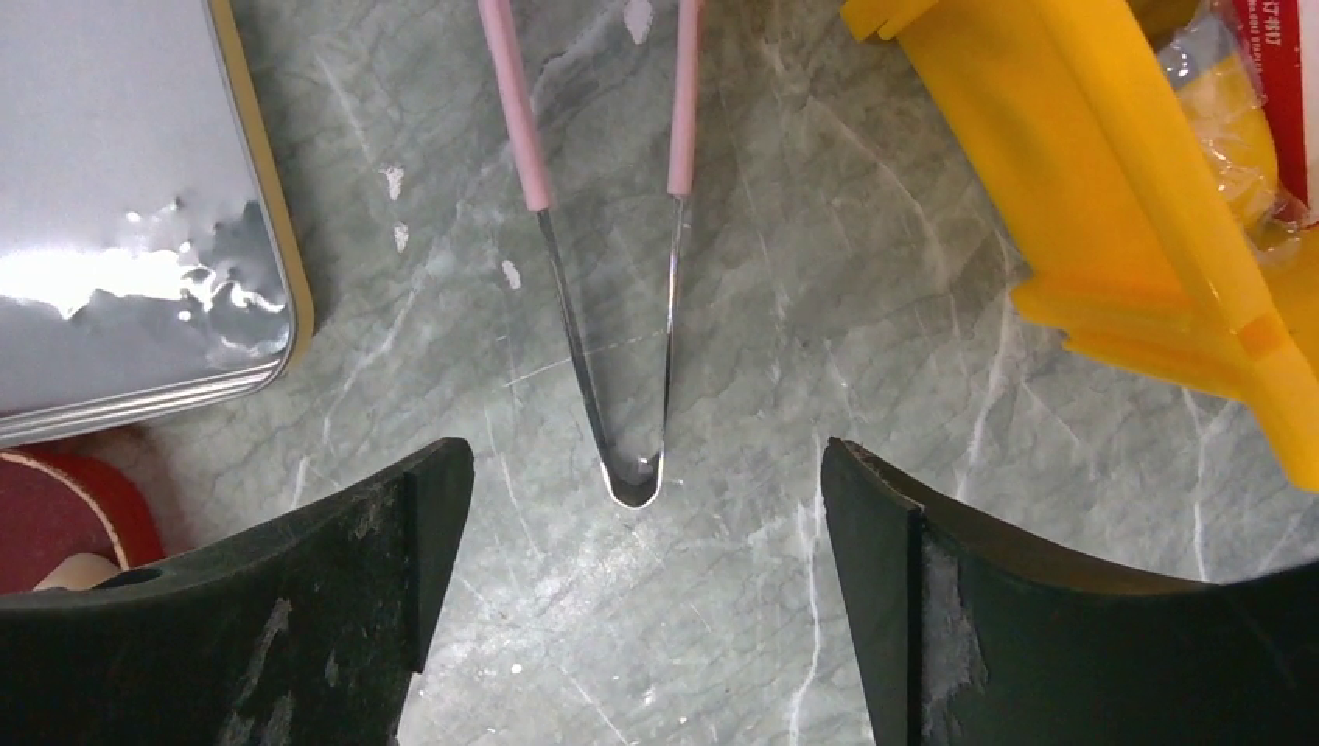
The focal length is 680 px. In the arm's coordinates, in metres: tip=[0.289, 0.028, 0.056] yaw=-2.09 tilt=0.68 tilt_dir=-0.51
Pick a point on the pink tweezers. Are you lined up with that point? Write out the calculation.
Pink tweezers: at (633, 477)
Going straight down, the gripper lands at: (655, 402)
Gap right in the picture ≈ -0.006 m
Gap up in the picture ≈ -0.023 m
Picture right, in the arm's axes = (cos(yaw), sin(yaw)) = (cos(-2.09), sin(-2.09)) = (-0.496, -0.868)
Picture up, in the arm's axes = (-sin(yaw), cos(yaw)) = (0.868, -0.496)
Move = gap right * picture right + gap up * picture up = -0.006 * (-0.496, -0.868) + (-0.023) * (0.868, -0.496) = (-0.017, 0.017) m
Target = tip + move = (0.289, 0.028) + (-0.017, 0.017) = (0.272, 0.045) m
Distance to move = sqrt((-0.017)^2 + 0.017^2) = 0.024 m
Lined up (within 0.02 m)? 0.024 >= 0.02, so no
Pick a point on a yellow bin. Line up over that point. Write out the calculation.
Yellow bin: at (1161, 296)
Going straight down, the gripper lands at: (655, 402)
Gap right in the picture ≈ 0.102 m
Gap up in the picture ≈ 0.035 m
Picture right, in the arm's axes = (cos(yaw), sin(yaw)) = (cos(-2.09), sin(-2.09)) = (-0.496, -0.868)
Picture up, in the arm's axes = (-sin(yaw), cos(yaw)) = (0.868, -0.496)
Move = gap right * picture right + gap up * picture up = 0.102 * (-0.496, -0.868) + 0.035 * (0.868, -0.496) = (-0.020, -0.106) m
Target = tip + move = (0.289, 0.028) + (-0.020, -0.106) = (0.269, -0.078) m
Distance to move = sqrt((-0.020)^2 + (-0.106)^2) = 0.108 m
Already lined up (within 0.02 m)? 0.108 >= 0.02, so no
